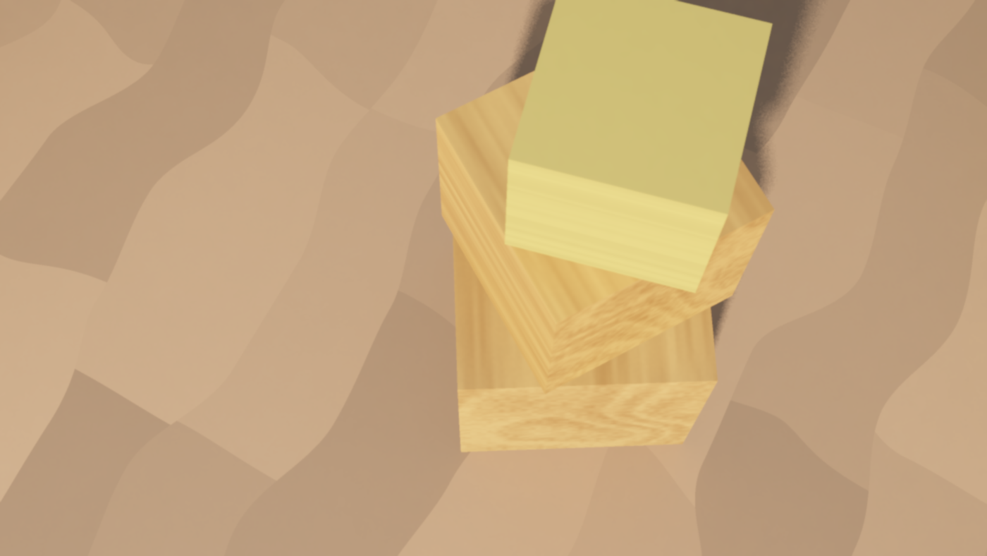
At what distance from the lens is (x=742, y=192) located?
0.687 feet

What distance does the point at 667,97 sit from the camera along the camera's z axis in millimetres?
182

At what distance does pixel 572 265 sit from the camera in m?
0.205

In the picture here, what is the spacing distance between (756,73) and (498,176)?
0.146 ft

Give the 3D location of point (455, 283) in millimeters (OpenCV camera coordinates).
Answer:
(-7, 1, 244)

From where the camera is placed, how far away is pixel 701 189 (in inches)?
7.00

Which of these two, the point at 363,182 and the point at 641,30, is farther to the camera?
the point at 363,182

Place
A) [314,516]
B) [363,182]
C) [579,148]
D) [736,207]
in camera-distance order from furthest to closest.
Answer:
1. [363,182]
2. [314,516]
3. [736,207]
4. [579,148]

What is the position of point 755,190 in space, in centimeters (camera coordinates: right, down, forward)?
(3.9, -1.3, 20.9)

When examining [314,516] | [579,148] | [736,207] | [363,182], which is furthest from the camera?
[363,182]

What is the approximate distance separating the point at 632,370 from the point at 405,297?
0.068 metres

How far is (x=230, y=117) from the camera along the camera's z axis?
30.5 cm

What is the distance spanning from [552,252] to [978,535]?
12.4 cm

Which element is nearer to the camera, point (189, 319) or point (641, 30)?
point (641, 30)

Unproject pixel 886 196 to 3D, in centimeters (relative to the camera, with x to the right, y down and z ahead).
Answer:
(8.4, -1.7, 29.9)

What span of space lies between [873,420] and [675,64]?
4.91 inches

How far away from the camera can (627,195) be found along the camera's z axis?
0.589 ft

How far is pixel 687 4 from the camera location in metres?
0.187

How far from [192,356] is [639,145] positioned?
13.7 centimetres

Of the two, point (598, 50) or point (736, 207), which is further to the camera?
point (736, 207)

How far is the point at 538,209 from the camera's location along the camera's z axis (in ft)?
0.627

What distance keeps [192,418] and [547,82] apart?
130mm

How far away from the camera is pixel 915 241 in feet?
0.970
